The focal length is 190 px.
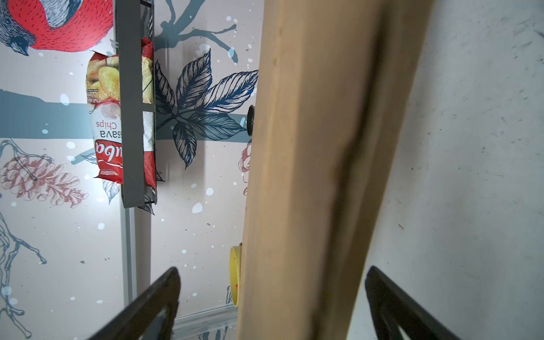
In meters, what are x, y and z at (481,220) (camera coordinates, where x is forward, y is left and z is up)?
(0.167, -0.184, -0.044)

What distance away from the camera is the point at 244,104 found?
2.012ft

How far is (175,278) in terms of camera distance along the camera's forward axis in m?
0.091

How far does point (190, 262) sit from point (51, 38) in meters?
0.645

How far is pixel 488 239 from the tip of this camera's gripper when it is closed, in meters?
0.199

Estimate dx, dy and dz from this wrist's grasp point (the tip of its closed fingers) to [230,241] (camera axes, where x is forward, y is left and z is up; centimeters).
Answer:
(56.1, 13.6, -19.1)

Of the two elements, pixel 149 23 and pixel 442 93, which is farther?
pixel 149 23

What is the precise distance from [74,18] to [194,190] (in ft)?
1.568

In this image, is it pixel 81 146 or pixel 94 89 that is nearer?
pixel 94 89

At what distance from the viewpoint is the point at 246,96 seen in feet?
2.008

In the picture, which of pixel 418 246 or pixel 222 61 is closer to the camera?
pixel 418 246

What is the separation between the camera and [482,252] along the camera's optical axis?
0.166 metres

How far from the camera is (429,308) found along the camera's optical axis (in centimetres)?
20.3

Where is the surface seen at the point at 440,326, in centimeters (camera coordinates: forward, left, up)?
(6.1, -5.4, -4.8)

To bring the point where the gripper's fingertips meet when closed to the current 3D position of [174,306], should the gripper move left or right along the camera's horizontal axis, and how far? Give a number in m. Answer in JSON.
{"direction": "left", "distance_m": 0.045}

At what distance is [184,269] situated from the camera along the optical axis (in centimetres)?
61.5

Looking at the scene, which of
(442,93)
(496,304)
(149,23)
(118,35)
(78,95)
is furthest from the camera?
(78,95)

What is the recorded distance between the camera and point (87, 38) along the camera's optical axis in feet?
1.505

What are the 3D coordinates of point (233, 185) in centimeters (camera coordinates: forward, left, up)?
(63.5, 12.4, -6.1)

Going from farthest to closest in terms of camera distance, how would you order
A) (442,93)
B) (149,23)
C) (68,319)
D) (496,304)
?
(68,319) → (149,23) → (442,93) → (496,304)

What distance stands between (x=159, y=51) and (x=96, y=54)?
146 millimetres

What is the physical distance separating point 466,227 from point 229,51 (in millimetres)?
631

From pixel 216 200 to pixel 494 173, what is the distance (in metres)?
0.599

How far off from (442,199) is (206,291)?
700 millimetres

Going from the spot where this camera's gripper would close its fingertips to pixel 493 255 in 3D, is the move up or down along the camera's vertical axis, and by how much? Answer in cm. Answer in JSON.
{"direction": "down", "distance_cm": 2.0}

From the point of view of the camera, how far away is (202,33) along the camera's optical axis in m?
0.548

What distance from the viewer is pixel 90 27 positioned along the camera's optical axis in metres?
0.457
